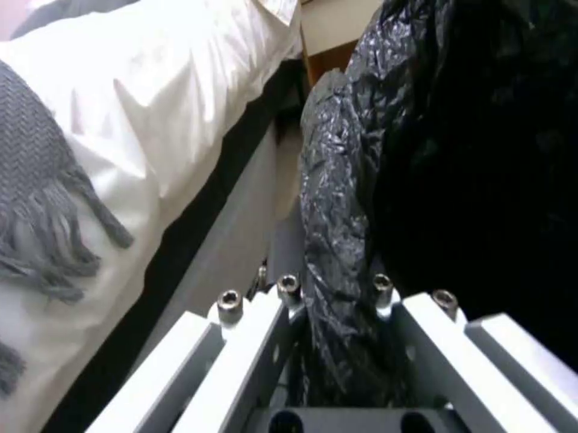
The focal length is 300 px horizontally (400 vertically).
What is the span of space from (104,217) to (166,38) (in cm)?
28.0

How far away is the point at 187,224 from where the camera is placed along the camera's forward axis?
0.557 meters

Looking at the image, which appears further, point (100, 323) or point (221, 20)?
point (221, 20)

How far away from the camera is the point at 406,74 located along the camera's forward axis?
120 mm

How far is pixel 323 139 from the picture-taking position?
11.9 cm

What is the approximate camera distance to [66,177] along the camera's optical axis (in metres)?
0.310

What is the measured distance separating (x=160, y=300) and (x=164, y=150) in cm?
18.2

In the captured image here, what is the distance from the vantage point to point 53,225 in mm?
288

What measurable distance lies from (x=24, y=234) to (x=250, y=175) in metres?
0.590

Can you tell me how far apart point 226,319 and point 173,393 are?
2.8 centimetres

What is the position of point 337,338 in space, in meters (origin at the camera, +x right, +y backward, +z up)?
(0.015, -0.092, -0.029)

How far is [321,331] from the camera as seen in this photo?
9.5 centimetres

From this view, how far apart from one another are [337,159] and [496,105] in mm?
113

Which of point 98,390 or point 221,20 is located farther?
point 221,20

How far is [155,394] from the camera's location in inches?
2.54

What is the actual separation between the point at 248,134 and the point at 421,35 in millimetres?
745

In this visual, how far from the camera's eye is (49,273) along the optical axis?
0.280 metres

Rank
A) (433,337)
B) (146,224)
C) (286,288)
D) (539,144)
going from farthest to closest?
1. (146,224)
2. (539,144)
3. (286,288)
4. (433,337)

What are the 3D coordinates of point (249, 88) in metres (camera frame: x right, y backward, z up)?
(-0.101, -0.768, 0.248)

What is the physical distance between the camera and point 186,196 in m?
0.518

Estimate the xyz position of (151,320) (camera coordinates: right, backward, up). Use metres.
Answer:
(-0.214, -0.457, -0.124)

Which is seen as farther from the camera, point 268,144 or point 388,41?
point 268,144

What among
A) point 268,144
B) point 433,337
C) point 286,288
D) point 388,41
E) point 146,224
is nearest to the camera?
point 433,337
